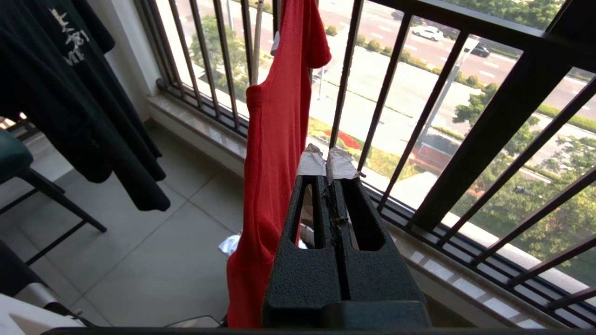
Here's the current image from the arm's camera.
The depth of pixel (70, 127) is 63 centimeters.
